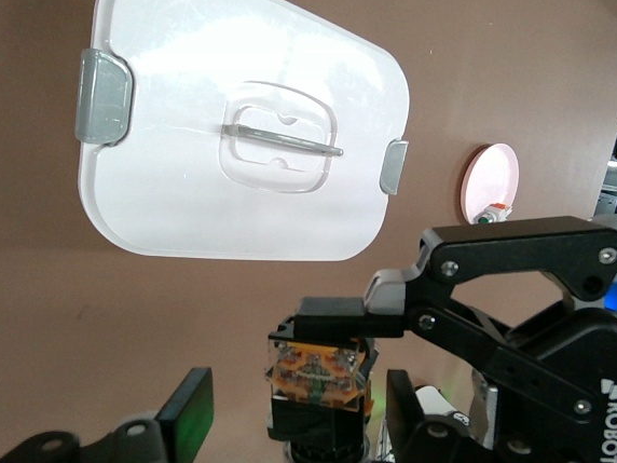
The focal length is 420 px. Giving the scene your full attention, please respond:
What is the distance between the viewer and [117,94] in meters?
0.312

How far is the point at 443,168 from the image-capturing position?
2.568ft

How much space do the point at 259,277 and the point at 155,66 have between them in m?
0.349

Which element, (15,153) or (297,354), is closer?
(297,354)

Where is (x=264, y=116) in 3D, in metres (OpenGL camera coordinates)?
(-0.039, 0.105, -0.384)

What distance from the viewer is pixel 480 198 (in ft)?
2.812

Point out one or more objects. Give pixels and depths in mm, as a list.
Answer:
- switch (320,375): 139 mm

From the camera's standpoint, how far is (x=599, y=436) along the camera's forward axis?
5.17 inches

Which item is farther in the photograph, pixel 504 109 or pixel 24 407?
pixel 504 109

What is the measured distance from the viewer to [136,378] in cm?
54.4

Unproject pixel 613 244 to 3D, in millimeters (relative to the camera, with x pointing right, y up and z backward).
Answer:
(89, -4, -118)

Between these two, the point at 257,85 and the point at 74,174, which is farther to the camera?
the point at 74,174

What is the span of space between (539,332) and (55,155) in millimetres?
464

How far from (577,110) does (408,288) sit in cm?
113.6

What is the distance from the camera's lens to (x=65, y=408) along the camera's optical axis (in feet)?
1.651

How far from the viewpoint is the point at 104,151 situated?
1.043 feet

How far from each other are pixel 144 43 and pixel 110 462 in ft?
0.976

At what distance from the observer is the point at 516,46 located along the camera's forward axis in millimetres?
813
